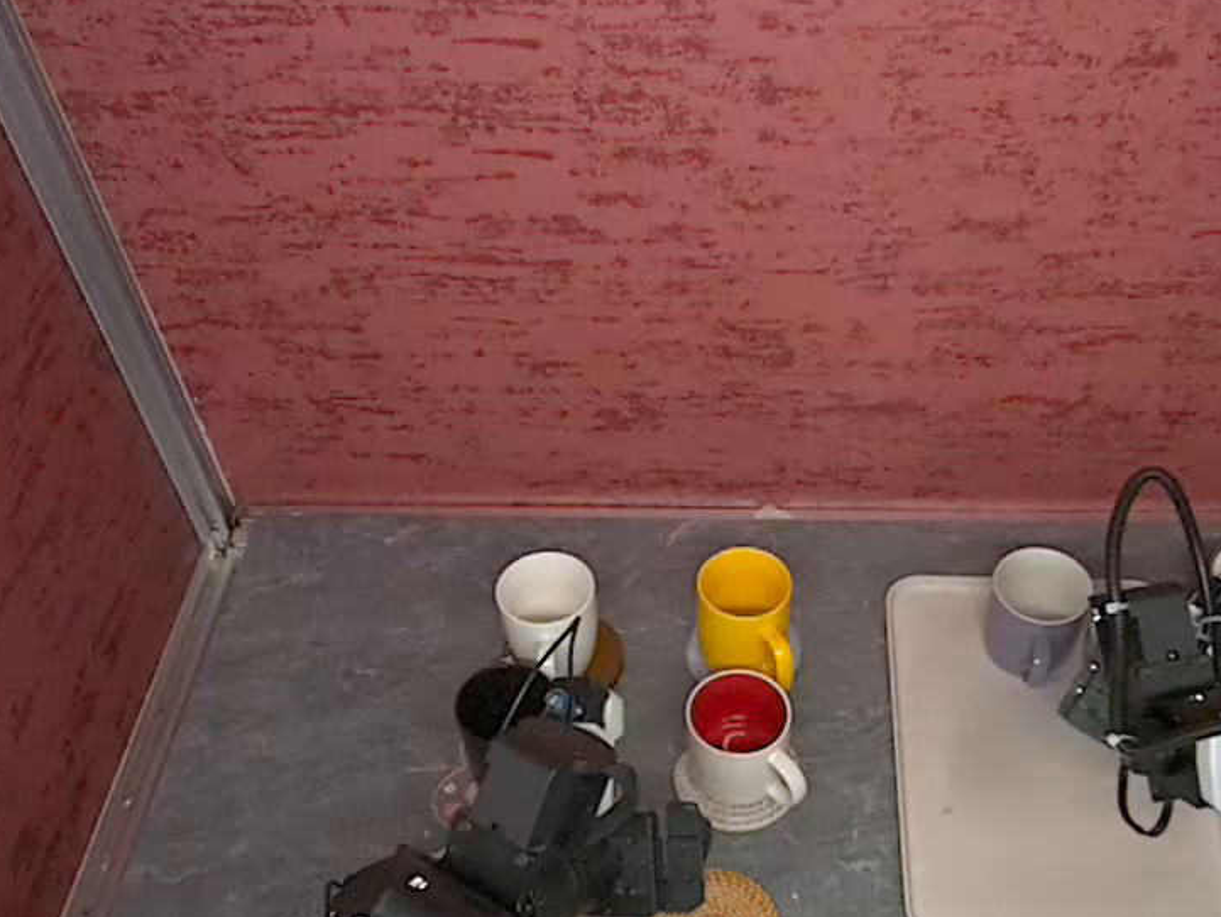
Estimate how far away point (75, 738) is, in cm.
103.9
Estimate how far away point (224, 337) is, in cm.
111.5
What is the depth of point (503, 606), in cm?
102.6
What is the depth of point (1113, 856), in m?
0.991
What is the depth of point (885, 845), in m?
1.004
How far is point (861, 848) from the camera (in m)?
1.005
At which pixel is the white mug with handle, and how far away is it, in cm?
(547, 599), 107.0 cm
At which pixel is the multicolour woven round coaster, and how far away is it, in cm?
(763, 814), 101.9 cm
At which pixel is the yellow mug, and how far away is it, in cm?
(741, 593), 108.2 cm
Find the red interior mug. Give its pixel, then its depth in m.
(738, 721), 1.037 m
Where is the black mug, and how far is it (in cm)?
(489, 699), 95.1 cm
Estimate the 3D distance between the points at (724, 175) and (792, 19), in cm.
13.3
